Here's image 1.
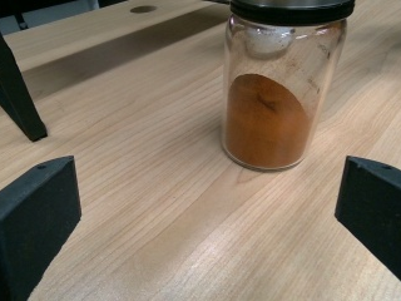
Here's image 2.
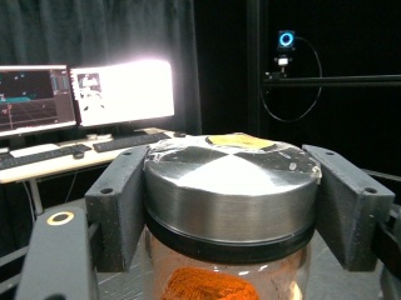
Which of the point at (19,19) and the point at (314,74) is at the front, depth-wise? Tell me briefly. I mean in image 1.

The point at (314,74) is nearer the lens.

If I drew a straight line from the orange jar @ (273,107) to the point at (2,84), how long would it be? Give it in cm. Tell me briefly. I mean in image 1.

Estimated: 16.2 centimetres.

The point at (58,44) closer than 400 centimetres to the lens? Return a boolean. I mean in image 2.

true

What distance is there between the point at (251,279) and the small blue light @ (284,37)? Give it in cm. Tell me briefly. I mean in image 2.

I get 132.8 centimetres.

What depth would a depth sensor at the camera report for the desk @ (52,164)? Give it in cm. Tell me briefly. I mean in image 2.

That's 121.4 centimetres.

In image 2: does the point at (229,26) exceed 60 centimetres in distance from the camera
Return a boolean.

true

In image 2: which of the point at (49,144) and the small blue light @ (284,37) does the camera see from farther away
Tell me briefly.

The point at (49,144), it's more distant.

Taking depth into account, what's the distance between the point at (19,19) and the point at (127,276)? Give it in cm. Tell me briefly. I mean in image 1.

Close to 82.3 centimetres.

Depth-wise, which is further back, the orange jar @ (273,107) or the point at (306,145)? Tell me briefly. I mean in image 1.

It's the point at (306,145).

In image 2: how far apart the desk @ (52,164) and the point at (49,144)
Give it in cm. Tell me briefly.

Somewhere around 35.8 centimetres.

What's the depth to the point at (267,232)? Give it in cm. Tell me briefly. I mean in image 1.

Close to 13.6 centimetres.

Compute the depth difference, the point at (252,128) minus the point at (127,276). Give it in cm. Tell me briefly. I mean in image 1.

Depth difference is 3.1 centimetres.

